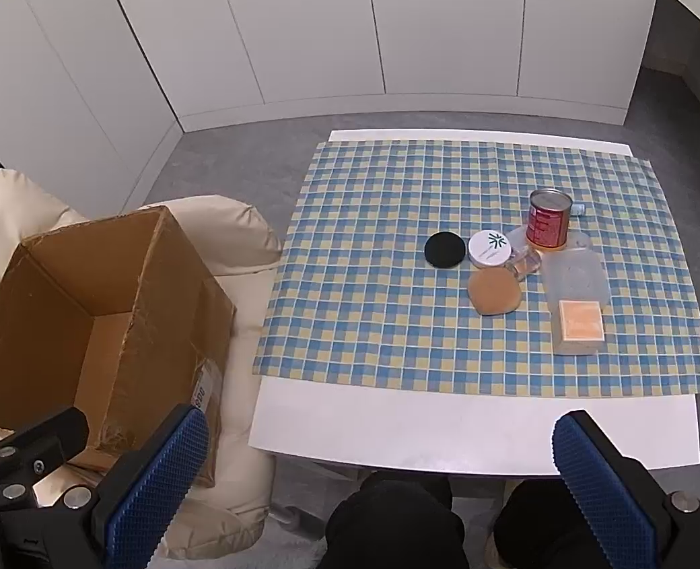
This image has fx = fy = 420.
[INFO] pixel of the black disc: (445,250)
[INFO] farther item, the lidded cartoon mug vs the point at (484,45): can't see any lidded cartoon mug
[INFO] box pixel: (108,305)
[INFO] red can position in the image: (548,217)
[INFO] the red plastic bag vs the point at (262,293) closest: no red plastic bag in view
